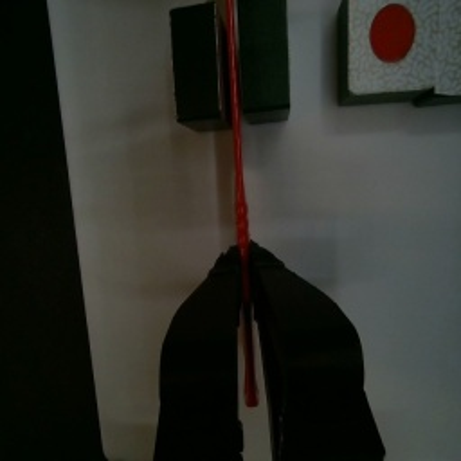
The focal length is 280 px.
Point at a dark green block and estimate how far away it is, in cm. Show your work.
Pixel: (263, 27)
Edge pixels: (240, 61), (286, 59)
Apparent size = √((286 − 240)² + (61 − 59)²) = 46 px
True size ≈ 1.8 cm
Depth = focal length × true size ÷ apparent size = 280 × 1.8 ÷ 46 = 11.0 cm
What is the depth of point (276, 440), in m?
0.099
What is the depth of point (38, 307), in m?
0.171
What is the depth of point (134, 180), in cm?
15.3
